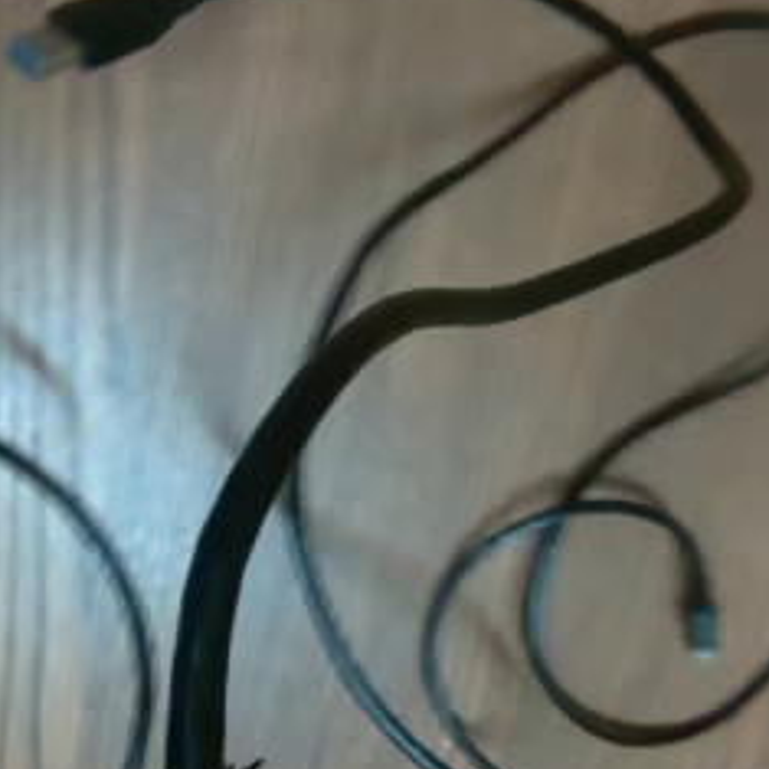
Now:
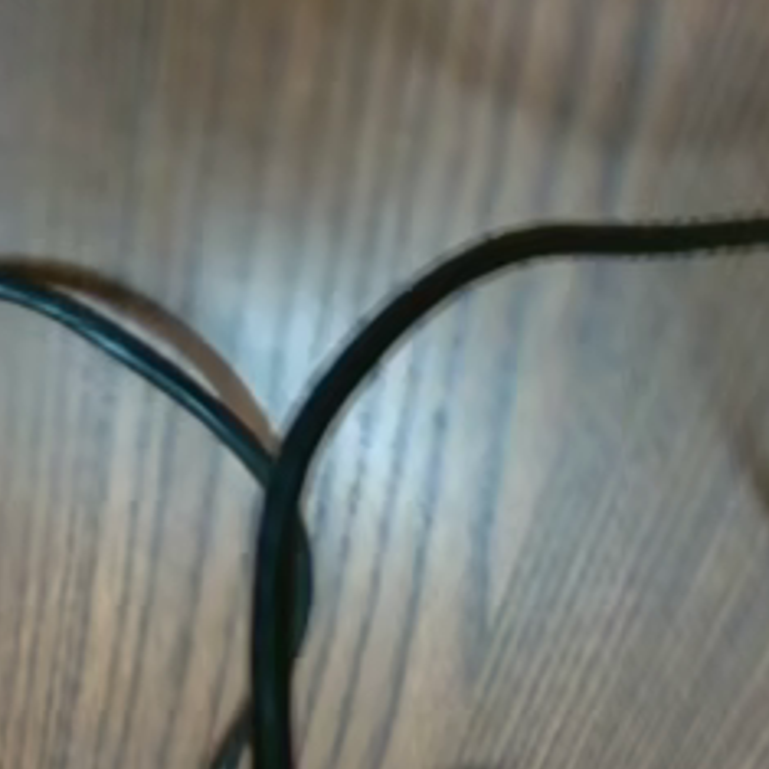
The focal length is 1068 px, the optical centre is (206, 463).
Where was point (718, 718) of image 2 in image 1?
[254, 621]
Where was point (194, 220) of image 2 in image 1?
out of view
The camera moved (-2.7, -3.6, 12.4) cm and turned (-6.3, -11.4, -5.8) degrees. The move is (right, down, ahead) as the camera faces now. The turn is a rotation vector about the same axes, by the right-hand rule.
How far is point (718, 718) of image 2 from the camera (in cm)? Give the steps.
In image 1: (254, 621)
Lens distortion: small
With the camera's turn undone = (254, 621) rotated by (6.3, 11.4, 5.8) degrees = (459, 520)
Shift in x = 459 - 718 = -259 px
Pixels from centre = 459 - 206 = 253 px
Depth = (focal length * move right - pixels from centre * move ahead) / shift = (1068 * (-2.7) - 253 * 12.4) / (-259) = (-2883.6 - 3137.2) / (-259) = -6020.8 / (-259) = 23.2 cm
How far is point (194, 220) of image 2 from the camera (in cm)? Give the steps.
In image 1: out of view, so can't triangulate
Estimated depth: about 17.6 cm
